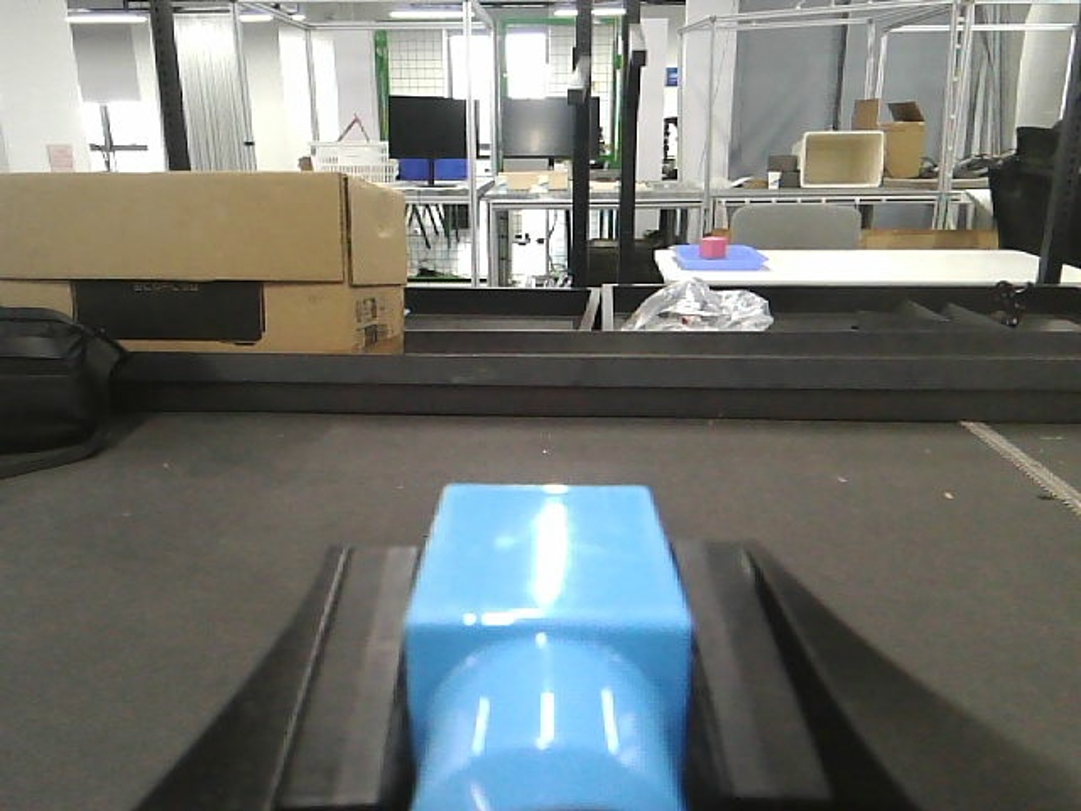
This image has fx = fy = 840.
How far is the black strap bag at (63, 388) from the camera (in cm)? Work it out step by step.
True size ~ 16.3 cm
Endpoints: (63, 315), (63, 463)
Size in pixels = 463 - 315 = 148 px
Depth = focal length * true size / size in pixels = 840 * 16.3 / 148 = 92.5 cm
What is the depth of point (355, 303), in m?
1.02
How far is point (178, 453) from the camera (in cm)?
90.5
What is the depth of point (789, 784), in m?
0.07
